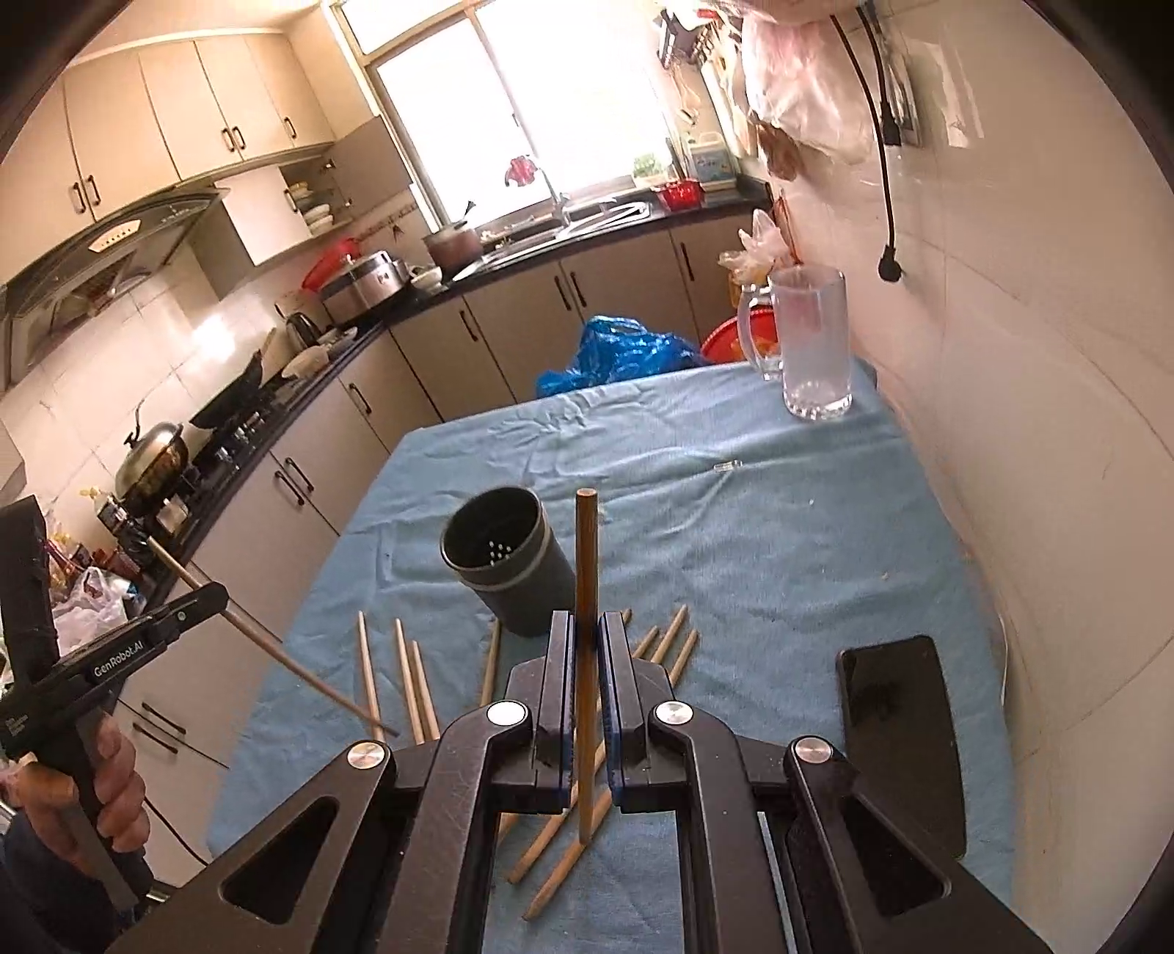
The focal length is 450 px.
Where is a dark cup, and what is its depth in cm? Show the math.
Location: (499, 541)
Edge pixels: (478, 595), (551, 527)
Apparent size = √((551 − 478)² + (595 − 527)²) = 100 px
Actual size ≈ 7.3 cm
Depth = focal length × actual size ÷ apparent size = 450 × 7.3 ÷ 100 = 32.9 cm
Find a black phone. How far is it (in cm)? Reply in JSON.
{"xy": [894, 704], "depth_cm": 21.5}
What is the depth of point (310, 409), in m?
1.180
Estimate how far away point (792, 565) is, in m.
0.328
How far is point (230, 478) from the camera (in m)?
0.915
